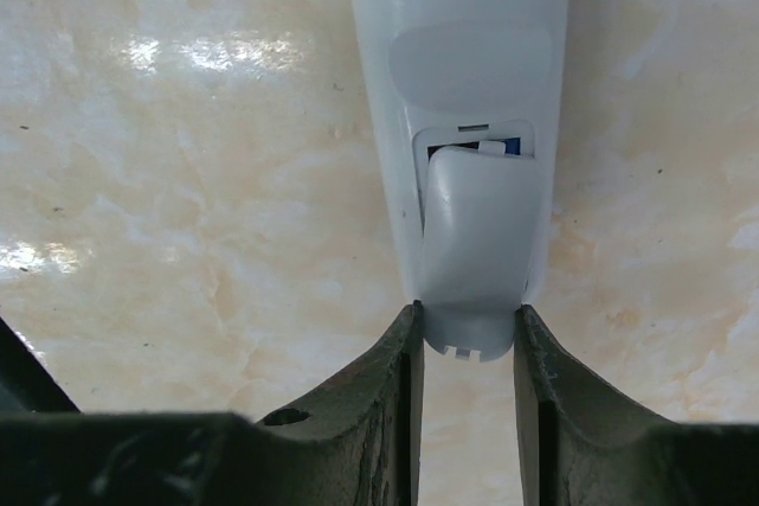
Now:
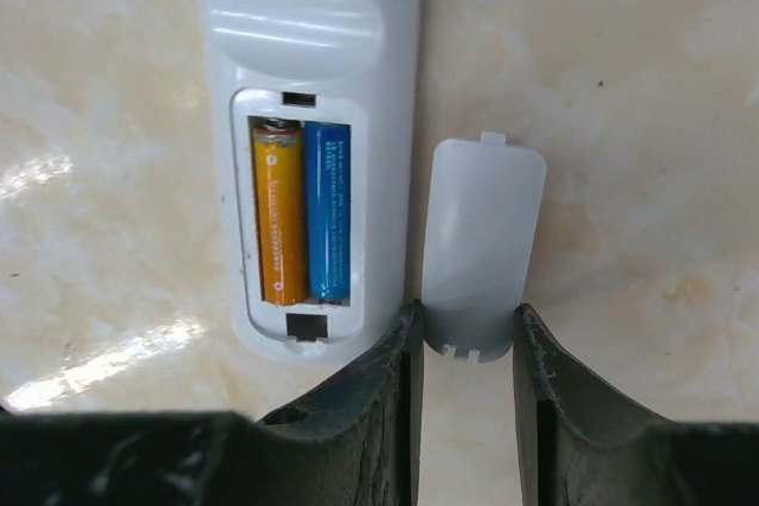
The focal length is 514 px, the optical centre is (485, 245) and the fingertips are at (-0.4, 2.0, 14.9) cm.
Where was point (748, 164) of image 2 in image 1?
[711, 254]
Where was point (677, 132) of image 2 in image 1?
[684, 219]
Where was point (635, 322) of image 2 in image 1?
[578, 328]
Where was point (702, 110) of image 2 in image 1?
[708, 212]
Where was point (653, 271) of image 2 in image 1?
[610, 300]
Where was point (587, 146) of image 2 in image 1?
[624, 207]
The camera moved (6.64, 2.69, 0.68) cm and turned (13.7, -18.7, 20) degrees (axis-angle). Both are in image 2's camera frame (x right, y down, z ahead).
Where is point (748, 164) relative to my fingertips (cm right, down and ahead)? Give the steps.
Match in image 1: (711, 254)
Lens distortion: small
Corrected for the turn = (711, 254) rotated by (-13.7, 18.7, -20) degrees = (968, 261)
Disparity in x = 968 - 748 = 220 px
Pixels from centre = 968 - 485 = 483 px
Depth = (focal length * move right - pixels from centre * move ahead) / disparity = (514 * 6.64 - 483 * 0.68) / 220 = (3412.96 - 328.44) / 220 = 3084.52 / 220 = 14.0 cm
Right of the camera = (x - centre x) * depth / focal length = (748 - 485) * 14.0 / 514 = 7.2 cm
Down from the camera = (y - centre y) * depth / focal length = (164 - 245) * 14.0 / 514 = -2.2 cm
Offset = (right, down, depth) - fingertips = (7.2, -2.2, 14.0) - (-0.4, 2.0, 14.9) = (7.6, -4.2, -0.9) cm
If I closed now, would that point be between the fingertips? no
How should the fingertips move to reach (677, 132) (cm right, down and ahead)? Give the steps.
Match in image 1: (684, 219)
Lens distortion: small
Corrected for the turn = (684, 219) rotated by (-13.7, 18.7, -20) degrees = (907, 234)
Disparity in x = 907 - 677 = 230 px
Pixels from centre = 907 - 485 = 422 px
Depth = (focal length * move right - pixels from centre * move ahead) / disparity = (514 * 6.64 - 422 * 0.68) / 230 = (3412.96 - 286.96) / 230 = 3126 / 230 = 13.6 cm
Right of the camera = (x - centre x) * depth / focal length = (677 - 485) * 13.6 / 514 = 5.1 cm
Down from the camera = (y - centre y) * depth / focal length = (132 - 245) * 13.6 / 514 = -3.0 cm
Offset = (right, down, depth) - fingertips = (5.1, -3.0, 13.6) - (-0.4, 2.0, 14.9) = (5.5, -5.0, -1.3) cm
If I closed now, would that point be between the fingertips? no
